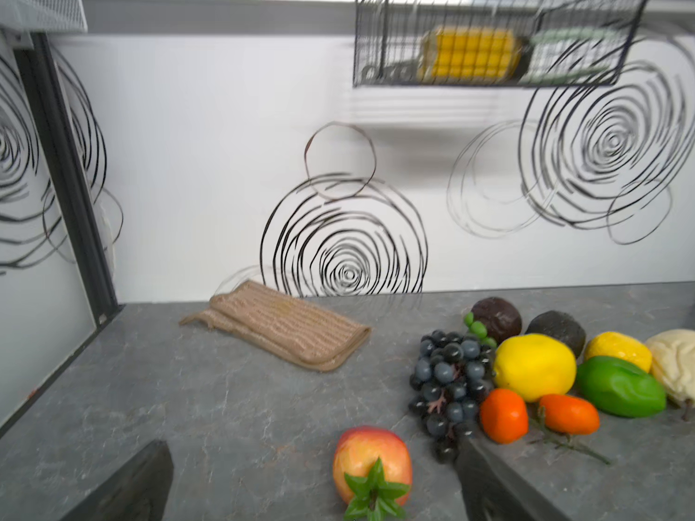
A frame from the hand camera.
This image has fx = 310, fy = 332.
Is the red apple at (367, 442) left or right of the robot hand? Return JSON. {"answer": "right"}
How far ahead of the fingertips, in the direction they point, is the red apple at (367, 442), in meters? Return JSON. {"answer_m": 0.091}
